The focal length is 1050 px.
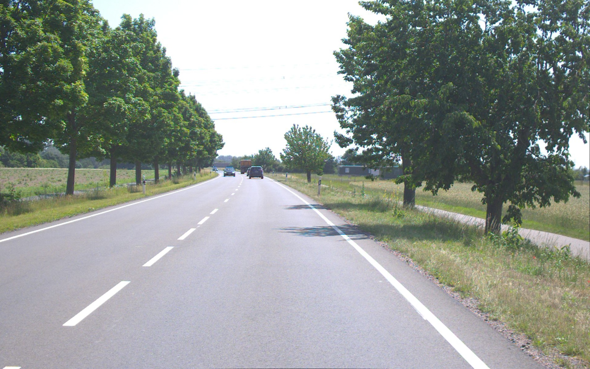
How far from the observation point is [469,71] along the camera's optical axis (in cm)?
2561

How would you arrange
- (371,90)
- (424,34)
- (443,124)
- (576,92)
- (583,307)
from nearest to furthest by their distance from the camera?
(583,307), (443,124), (576,92), (424,34), (371,90)

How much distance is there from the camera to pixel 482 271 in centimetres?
1579

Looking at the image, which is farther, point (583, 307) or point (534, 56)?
point (534, 56)

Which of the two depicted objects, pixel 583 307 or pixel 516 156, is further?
pixel 516 156

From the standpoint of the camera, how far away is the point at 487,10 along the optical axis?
1017 inches

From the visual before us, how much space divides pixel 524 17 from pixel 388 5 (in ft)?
11.4

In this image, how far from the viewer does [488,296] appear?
12503mm

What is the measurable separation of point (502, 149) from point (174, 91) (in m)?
41.6

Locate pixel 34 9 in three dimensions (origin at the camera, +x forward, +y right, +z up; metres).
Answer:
(34.12, -8.38, 5.49)

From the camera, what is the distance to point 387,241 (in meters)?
21.7

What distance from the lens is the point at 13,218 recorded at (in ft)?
93.7

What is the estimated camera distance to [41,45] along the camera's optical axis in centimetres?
3293

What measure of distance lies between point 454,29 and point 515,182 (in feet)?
13.4

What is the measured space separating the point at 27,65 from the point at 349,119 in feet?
52.2

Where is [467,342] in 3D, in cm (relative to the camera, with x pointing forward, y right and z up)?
(926, 154, -141)

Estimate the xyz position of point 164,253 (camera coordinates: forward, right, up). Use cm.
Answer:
(1795, -219, -124)

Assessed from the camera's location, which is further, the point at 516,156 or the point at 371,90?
the point at 371,90

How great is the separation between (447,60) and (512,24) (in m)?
1.86

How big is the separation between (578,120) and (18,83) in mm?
16811

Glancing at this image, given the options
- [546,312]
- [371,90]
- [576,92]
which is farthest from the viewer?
[371,90]

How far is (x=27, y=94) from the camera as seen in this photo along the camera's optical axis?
32717mm

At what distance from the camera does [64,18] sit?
34757mm
